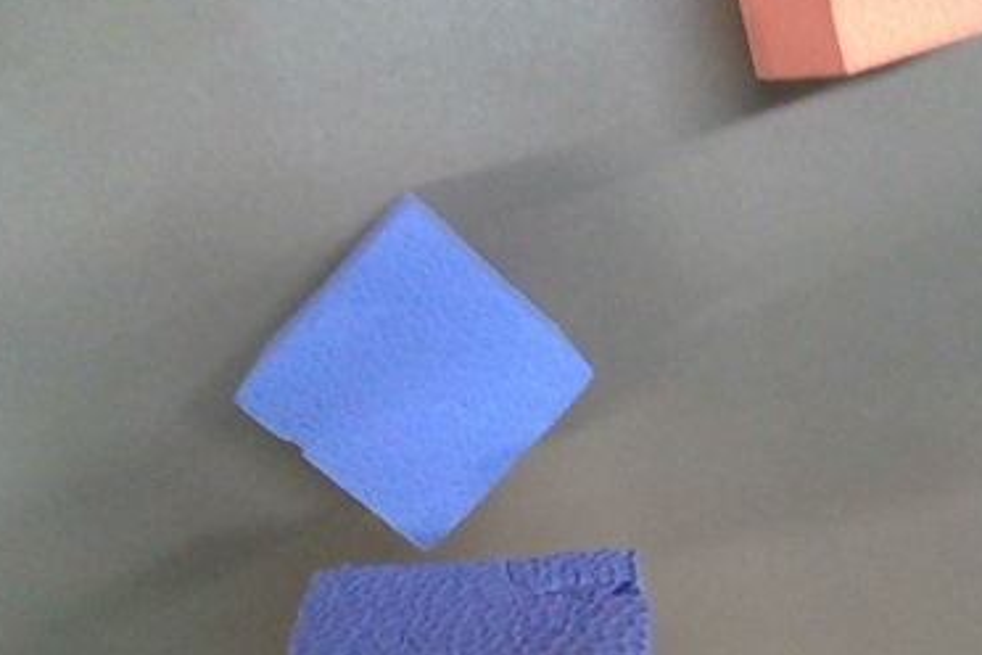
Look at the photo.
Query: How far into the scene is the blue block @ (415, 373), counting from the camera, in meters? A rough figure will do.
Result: 0.23 meters.
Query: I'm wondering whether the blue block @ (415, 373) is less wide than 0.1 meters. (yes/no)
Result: Yes.
